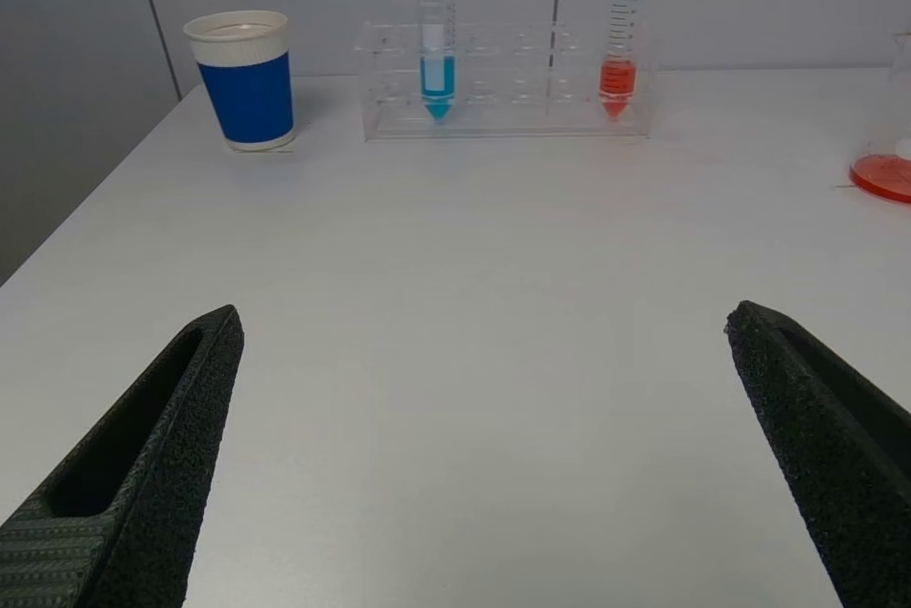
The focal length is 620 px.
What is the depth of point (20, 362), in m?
0.330
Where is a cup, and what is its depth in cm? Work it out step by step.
Position in the image: (239, 39)
Opposite edges: (205, 83), (289, 78)
Span in the image = sqrt((289 - 205)**2 + (83 - 78)**2) = 84 px
Real span ~ 6.4 cm
Depth = focal length * real span / span in the image = 620 * 6.4 / 84 = 47.2 cm
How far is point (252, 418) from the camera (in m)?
0.293
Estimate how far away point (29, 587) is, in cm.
6.4
